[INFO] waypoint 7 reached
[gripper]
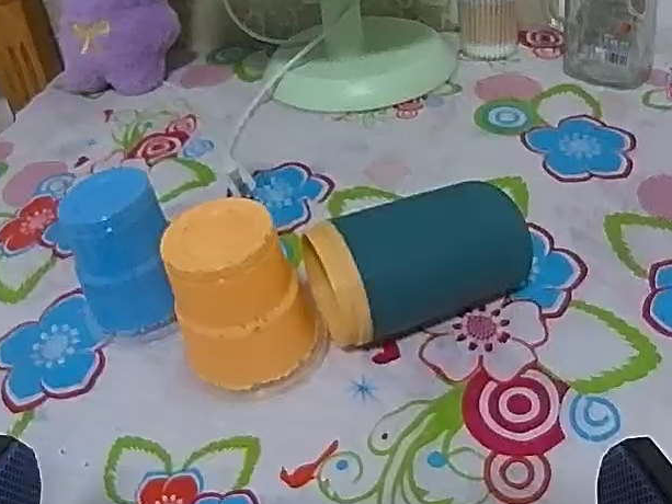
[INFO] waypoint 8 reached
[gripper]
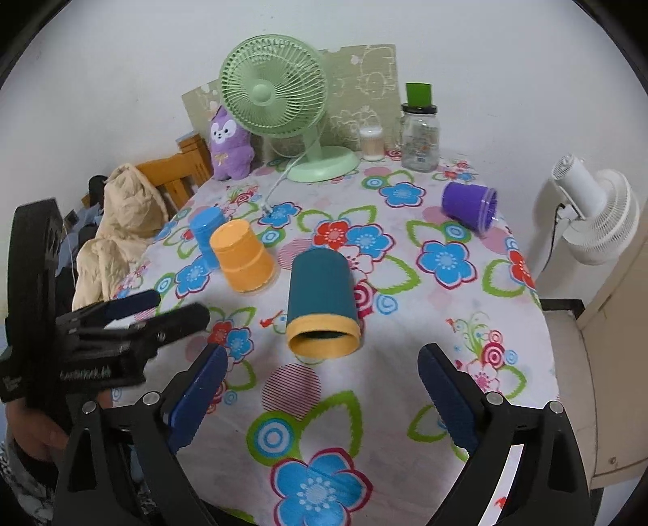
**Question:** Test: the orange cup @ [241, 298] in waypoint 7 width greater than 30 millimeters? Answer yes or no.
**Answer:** yes

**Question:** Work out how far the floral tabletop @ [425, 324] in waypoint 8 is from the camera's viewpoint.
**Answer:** 241 millimeters

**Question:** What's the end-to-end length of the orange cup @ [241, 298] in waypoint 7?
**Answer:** 92 millimeters

